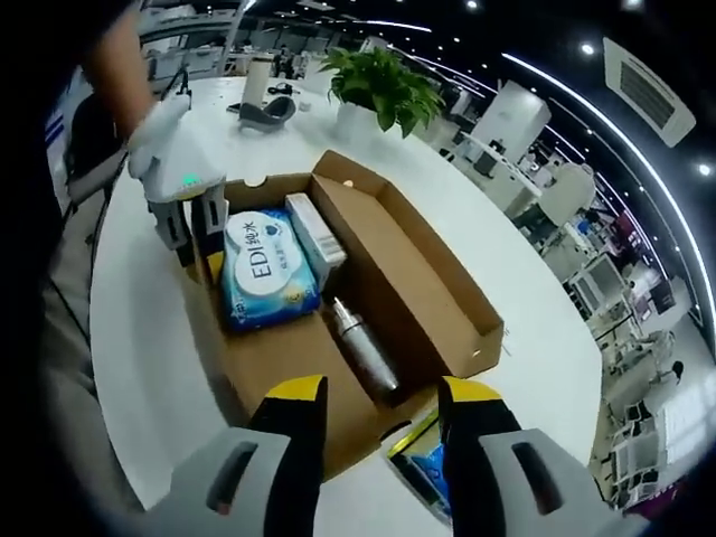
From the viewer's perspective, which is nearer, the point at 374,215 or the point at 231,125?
the point at 374,215

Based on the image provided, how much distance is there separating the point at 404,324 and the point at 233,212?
234 millimetres

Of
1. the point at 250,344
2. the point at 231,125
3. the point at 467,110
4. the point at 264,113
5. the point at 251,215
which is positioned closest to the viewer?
the point at 250,344

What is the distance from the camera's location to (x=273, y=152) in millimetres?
444

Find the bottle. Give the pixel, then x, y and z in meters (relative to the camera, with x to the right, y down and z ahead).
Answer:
[365,347], at (-0.012, 0.076, 0.233)

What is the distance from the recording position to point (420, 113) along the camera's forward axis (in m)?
0.522

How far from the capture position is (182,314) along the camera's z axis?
18.8 centimetres

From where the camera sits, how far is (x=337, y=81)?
0.521 metres

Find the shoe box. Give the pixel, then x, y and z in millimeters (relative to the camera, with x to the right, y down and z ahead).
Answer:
(337, 324), at (-44, 57, 252)

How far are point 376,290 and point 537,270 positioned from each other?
0.705m

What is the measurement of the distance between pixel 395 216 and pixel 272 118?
1.370ft

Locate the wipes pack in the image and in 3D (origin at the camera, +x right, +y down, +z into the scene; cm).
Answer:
(266, 272), at (-10.3, -0.1, 20.3)

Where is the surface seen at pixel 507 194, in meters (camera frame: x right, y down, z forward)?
(1.676, -1.023, 2.596)

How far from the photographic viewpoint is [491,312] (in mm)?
304

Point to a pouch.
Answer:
(431,476)

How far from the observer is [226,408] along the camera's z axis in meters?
0.160

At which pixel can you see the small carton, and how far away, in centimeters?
[314, 228], 25.7 centimeters

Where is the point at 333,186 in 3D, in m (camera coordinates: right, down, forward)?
(-0.059, -0.118, 0.300)

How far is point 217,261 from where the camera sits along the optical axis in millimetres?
206

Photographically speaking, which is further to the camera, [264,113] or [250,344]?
[264,113]

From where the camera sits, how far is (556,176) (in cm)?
174.5

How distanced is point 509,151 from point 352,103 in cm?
521.8

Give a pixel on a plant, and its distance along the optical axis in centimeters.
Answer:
(387, 83), 47.5 centimeters
